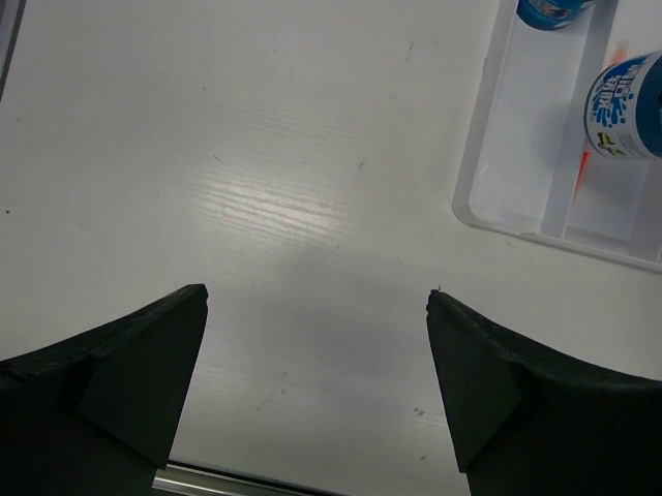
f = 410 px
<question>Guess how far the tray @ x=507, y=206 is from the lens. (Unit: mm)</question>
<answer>338</answer>
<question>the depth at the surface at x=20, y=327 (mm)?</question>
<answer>320</answer>
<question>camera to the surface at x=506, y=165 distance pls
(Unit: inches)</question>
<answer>13.3</answer>
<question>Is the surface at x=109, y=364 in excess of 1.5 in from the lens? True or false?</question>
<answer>True.</answer>
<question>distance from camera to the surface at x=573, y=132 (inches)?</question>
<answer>13.2</answer>
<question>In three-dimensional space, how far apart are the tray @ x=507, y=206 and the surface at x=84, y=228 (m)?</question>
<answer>0.345</answer>
